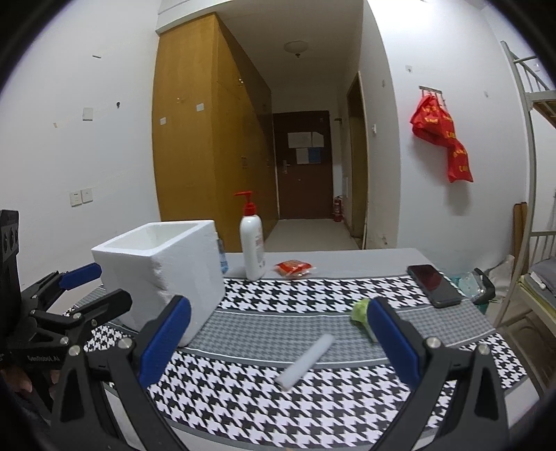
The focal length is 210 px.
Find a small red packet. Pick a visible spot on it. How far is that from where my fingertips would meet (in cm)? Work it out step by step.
Where the fingertips would meet: pixel (280, 294), depth ≈ 12.9 cm
Small red packet: pixel (292, 268), depth ≈ 48.0 cm
Forward = object depth - fingertip depth = 48.0 - 12.9 = 35.1 cm
Right of the fingertips ≈ 3.1 cm
Down from the fingertips ≈ 3.7 cm
Distance = √(forward² + right² + down²) = √(35.1² + 3.1² + 3.7²) = 35.4 cm
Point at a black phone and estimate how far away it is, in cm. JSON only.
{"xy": [439, 290], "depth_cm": 33.4}
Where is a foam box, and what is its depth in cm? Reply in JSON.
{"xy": [159, 260], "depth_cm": 23.8}
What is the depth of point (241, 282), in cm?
47.9
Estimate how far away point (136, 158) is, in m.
1.293
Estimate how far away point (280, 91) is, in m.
3.345
